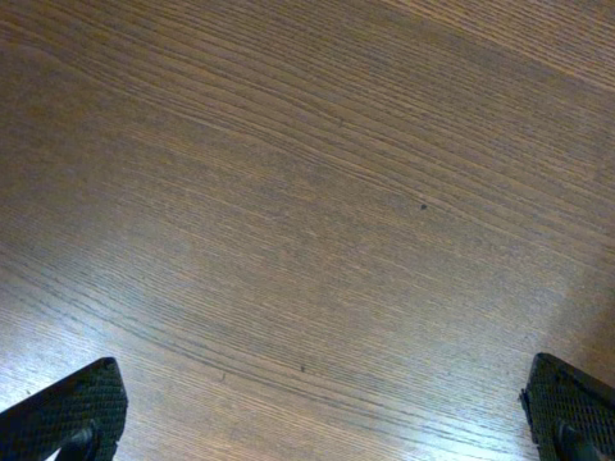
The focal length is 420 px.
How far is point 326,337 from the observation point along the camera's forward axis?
291 millimetres

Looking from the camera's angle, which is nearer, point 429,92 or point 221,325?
point 429,92

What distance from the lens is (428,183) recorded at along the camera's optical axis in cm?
26.3

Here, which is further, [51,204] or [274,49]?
[51,204]

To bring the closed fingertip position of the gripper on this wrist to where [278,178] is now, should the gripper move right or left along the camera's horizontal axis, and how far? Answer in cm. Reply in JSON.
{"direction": "left", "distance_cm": 2.2}

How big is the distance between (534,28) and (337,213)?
0.16 m

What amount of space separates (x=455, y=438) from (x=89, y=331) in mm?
278

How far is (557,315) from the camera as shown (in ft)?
0.89

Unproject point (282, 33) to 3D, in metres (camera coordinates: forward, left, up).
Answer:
(0.254, 0.015, 0.120)

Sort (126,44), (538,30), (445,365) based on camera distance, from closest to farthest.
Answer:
(538,30), (126,44), (445,365)

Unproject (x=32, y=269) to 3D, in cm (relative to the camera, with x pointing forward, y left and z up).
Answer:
(30.3, 19.4, -2.8)

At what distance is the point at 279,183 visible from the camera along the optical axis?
10.72 inches

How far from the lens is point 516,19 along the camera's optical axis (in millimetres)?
238

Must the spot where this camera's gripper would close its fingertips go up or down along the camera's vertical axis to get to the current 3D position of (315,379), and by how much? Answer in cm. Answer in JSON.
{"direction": "down", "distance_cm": 7.3}

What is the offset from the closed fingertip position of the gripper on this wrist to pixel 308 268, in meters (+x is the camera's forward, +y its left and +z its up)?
(0.187, 0.003, 0.008)

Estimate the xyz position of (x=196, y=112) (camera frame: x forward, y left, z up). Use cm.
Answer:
(26.9, 7.0, 7.5)

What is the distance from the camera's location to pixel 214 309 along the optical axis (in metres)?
0.29

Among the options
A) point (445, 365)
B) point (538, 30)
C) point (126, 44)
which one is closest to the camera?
point (538, 30)

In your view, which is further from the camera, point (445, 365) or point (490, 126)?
point (445, 365)

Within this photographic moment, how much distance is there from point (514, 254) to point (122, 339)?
280mm

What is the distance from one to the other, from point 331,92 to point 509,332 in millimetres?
199

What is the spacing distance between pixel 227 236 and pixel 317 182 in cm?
7.1

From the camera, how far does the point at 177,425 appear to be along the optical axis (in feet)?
1.04

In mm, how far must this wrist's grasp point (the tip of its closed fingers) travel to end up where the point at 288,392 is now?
224

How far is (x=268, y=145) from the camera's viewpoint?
268 mm

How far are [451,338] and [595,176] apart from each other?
0.14m

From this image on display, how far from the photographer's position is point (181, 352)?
0.30 m
